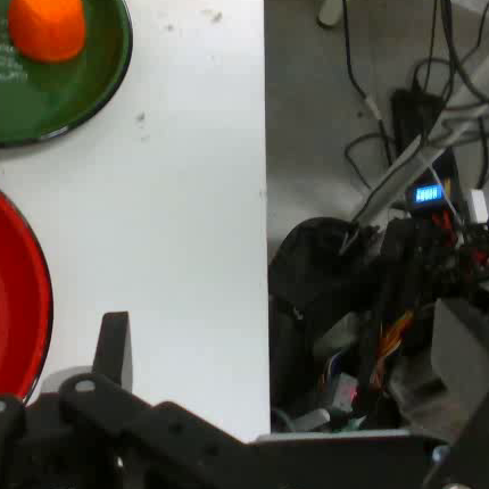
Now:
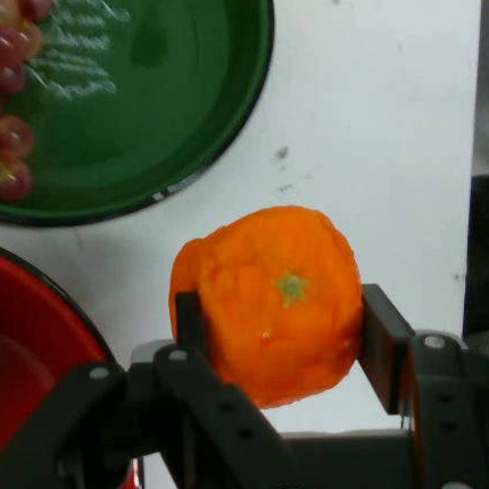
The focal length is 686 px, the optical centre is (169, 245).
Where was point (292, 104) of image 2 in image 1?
[146, 89]
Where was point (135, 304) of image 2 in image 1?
[43, 208]
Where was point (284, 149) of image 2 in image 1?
[142, 115]
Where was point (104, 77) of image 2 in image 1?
[19, 69]
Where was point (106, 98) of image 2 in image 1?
[20, 81]
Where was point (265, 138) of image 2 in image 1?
[129, 109]
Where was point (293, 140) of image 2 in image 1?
[147, 111]
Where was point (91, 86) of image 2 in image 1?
[10, 74]
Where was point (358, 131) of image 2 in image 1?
[190, 106]
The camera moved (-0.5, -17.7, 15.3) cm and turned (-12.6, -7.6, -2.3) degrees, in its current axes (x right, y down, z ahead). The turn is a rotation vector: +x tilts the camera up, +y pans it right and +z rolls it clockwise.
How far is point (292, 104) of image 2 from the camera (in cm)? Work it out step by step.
Match in image 1: (146, 89)
Lens distortion: small
Without the rotation = (146, 89) rotated by (12.6, 7.6, 2.3) degrees = (249, -81)
Shift in y = -81 - 104 = -185 px
Pixels from centre = -81 - 245 = -326 px
Depth = (focal length · move down - pixels from centre · move ahead) / shift = (686 · (-17.7) - (-326) · 15.3) / (-185) = (-12142.2 - (-4987.8)) / (-185) = -7154.4 / (-185) = 38.7 cm
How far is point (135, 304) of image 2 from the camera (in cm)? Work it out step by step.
Match in image 1: (43, 208)
Lens distortion: small
Without the rotation = (43, 208) rotated by (12.6, 7.6, 2.3) degrees = (137, 51)
Shift in y = 51 - 304 = -253 px
Pixels from centre = 51 - 245 = -194 px
Depth = (focal length · move down - pixels from centre · move ahead) / shift = (686 · (-17.7) - (-194) · 15.3) / (-253) = (-12142.2 - (-2968.2)) / (-253) = -9174 / (-253) = 36.3 cm
